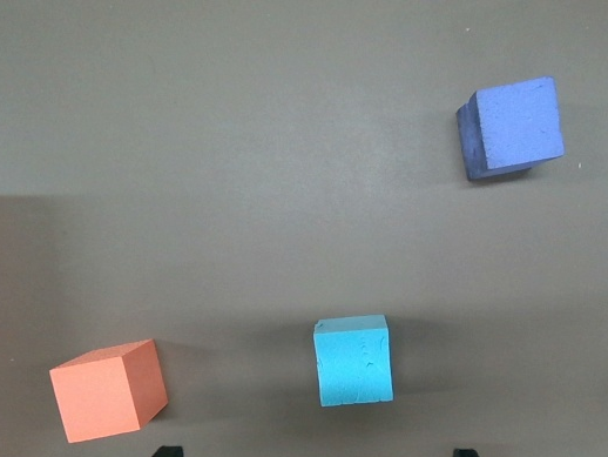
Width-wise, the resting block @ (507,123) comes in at 8 centimeters.
